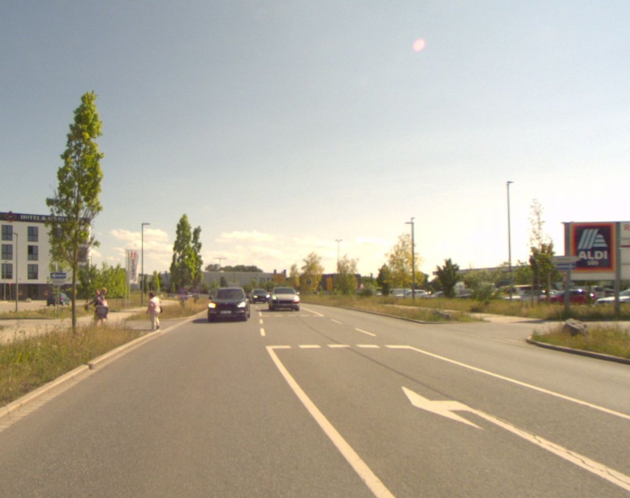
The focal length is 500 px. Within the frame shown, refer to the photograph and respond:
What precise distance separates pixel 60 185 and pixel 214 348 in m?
6.12

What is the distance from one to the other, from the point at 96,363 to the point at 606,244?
2495cm

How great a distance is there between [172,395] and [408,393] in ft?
11.9

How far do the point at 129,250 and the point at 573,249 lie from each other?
149 feet

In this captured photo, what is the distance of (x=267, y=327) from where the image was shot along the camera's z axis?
20720 millimetres

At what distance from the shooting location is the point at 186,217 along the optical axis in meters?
34.2

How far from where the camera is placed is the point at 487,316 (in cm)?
2995

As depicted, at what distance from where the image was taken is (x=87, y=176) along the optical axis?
42.7ft

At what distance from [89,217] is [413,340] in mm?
10678

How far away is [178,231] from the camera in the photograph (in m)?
33.8

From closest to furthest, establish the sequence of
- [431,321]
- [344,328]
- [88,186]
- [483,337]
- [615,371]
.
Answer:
[615,371] → [88,186] → [483,337] → [344,328] → [431,321]

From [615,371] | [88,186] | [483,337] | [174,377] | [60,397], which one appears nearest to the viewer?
[60,397]

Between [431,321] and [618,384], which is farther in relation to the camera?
[431,321]

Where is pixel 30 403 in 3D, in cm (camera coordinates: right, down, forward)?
(-402, 216, 622)

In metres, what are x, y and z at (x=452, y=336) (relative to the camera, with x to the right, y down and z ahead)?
(4.62, 3.16, 18.91)

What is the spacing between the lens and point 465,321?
2451cm

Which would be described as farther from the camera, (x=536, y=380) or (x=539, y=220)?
(x=539, y=220)

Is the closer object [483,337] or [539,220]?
[483,337]

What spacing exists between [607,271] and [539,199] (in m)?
6.51

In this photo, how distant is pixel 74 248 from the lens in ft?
41.2

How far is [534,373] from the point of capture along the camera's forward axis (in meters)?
10.8

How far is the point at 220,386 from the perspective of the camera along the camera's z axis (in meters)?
8.30

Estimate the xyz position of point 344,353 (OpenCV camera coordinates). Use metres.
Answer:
(0.61, 2.61, 12.63)
